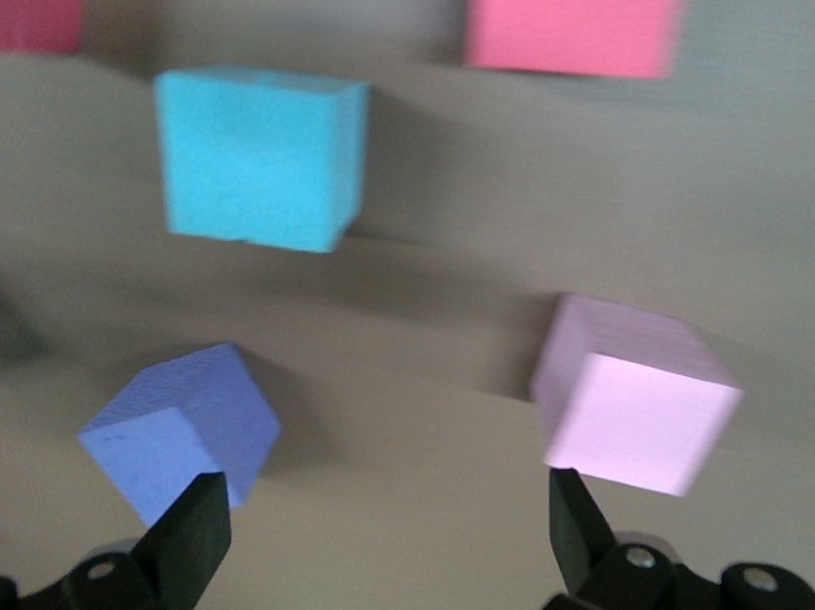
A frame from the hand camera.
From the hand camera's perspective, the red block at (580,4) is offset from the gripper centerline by 5.7 inches up.
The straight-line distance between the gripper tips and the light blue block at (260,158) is 4.7 inches.
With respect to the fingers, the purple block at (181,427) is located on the left.
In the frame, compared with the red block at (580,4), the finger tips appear lower.
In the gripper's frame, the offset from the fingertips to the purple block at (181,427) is 4.1 inches to the left, 0.8 inches down and 3.6 inches forward.
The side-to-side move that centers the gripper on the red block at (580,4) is 2.3 inches to the right.
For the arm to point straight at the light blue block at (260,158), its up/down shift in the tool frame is 3.9 inches up.
